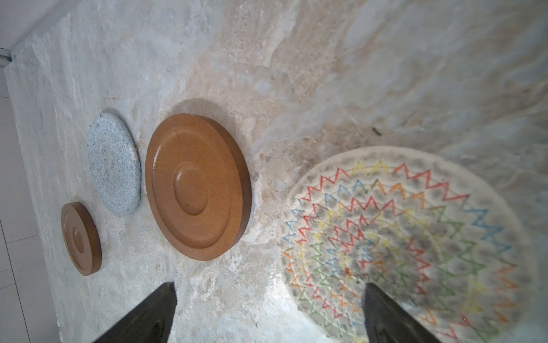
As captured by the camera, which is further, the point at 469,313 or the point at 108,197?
the point at 108,197

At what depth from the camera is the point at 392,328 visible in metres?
0.070

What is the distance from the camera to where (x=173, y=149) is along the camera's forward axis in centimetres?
15.6

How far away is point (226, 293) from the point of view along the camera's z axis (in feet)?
0.541

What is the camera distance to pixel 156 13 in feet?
0.510

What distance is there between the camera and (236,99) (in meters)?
0.131

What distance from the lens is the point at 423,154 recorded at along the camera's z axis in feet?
0.268

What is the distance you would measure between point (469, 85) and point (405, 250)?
0.226 feet

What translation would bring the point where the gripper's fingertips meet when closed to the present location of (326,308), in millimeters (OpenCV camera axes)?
(38, 18, 19)

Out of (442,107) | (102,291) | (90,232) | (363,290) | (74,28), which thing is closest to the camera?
(442,107)

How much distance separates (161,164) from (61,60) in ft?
0.776

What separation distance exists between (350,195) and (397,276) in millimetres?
42

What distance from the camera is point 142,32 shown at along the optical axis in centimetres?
16.8

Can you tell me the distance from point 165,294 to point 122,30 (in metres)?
0.222

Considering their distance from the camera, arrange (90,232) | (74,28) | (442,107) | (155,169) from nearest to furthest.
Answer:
(442,107), (155,169), (74,28), (90,232)

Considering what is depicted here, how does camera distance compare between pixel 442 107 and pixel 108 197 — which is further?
pixel 108 197

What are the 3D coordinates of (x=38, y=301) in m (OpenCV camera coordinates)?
(-0.591, 0.282, 0.501)

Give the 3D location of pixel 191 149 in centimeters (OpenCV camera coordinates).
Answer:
(-5.5, -2.5, 14.6)

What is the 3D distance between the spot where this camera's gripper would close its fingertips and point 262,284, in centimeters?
5.3

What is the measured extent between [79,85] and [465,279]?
38.3cm

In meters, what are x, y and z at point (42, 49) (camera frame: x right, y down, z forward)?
(-0.317, -0.184, 0.277)

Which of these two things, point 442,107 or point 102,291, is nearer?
point 442,107

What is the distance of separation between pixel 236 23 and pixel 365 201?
0.417 feet

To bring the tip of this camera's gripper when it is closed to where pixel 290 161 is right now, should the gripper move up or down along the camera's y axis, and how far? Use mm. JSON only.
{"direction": "up", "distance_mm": 64}

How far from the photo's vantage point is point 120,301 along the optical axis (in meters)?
0.279

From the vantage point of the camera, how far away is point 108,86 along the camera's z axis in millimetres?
207

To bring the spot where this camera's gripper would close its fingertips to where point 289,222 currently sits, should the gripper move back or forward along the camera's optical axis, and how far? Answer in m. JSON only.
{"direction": "forward", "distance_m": 0.022}
